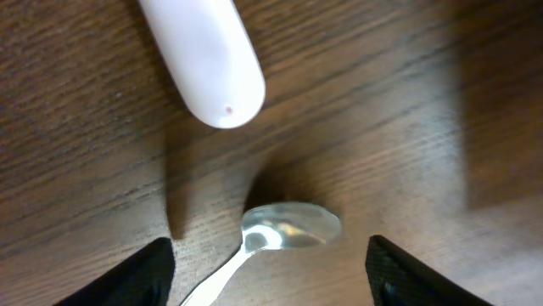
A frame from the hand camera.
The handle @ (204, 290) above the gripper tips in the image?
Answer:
No.
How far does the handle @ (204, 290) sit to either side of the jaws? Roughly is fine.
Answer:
About 3 centimeters left.
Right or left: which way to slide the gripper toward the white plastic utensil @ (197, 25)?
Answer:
Easy: left.
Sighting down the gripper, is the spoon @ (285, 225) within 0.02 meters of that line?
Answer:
Yes
